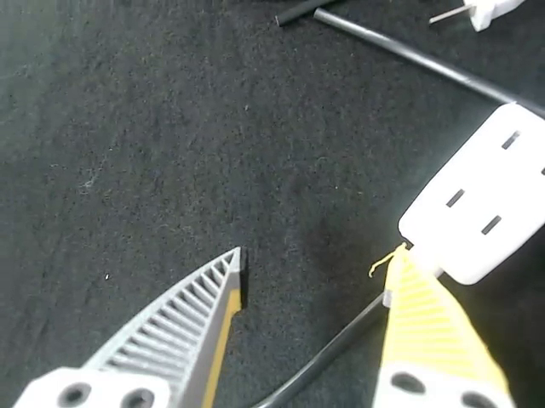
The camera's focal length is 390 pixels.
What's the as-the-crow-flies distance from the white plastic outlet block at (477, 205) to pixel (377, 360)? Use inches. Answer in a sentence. The white plastic outlet block at (477, 205) and pixel (377, 360) sit about 2.5 in from each other.
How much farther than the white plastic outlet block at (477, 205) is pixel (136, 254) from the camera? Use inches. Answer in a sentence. The depth offset of pixel (136, 254) relative to the white plastic outlet block at (477, 205) is 2.9 in.
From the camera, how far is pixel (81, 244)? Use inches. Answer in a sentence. The depth of pixel (81, 244) is 7.9 in.
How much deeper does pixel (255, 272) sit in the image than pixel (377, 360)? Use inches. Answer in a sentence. Pixel (255, 272) sits deeper in the scene than pixel (377, 360), by 0.9 in.
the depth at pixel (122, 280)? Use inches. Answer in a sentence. The depth of pixel (122, 280) is 7.3 in.
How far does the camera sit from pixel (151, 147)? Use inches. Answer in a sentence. Seen from the camera, pixel (151, 147) lies at a depth of 7.6 in.
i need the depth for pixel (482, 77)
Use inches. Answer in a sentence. In camera coordinates, pixel (482, 77) has a depth of 5.4 in.
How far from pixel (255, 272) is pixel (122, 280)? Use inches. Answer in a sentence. The distance of pixel (122, 280) from pixel (255, 272) is about 2.7 in.
